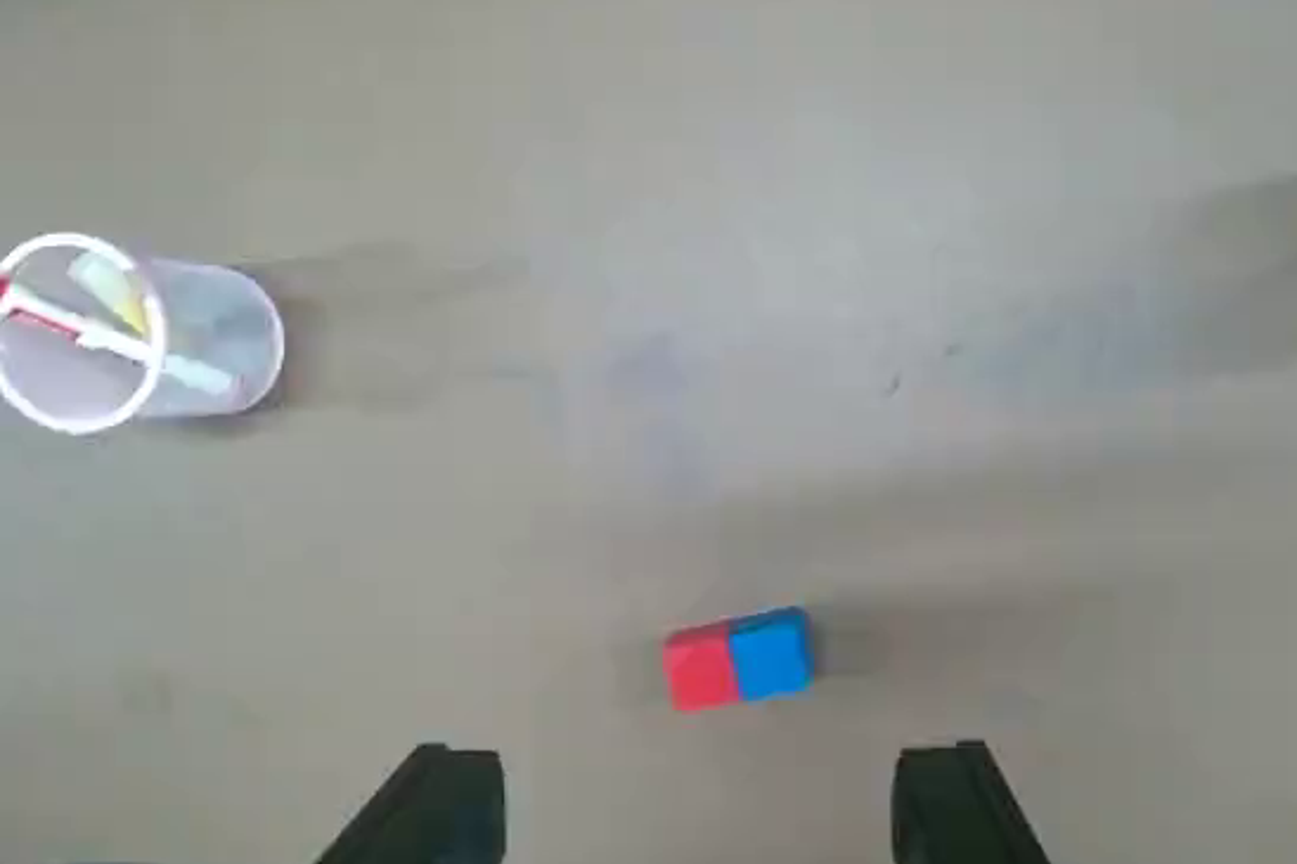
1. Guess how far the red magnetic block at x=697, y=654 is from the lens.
47.2cm
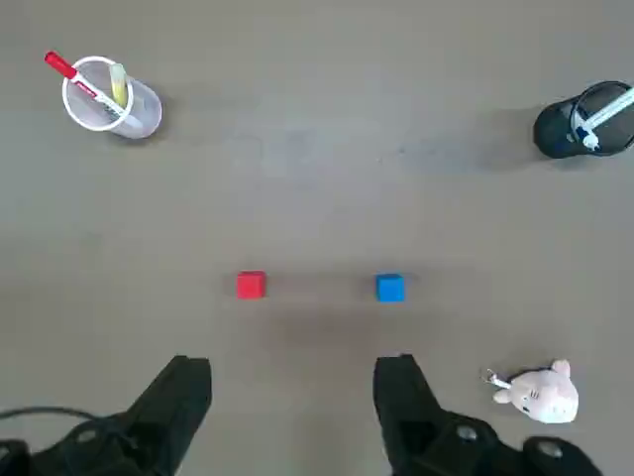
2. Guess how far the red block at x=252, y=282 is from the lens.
56.7cm
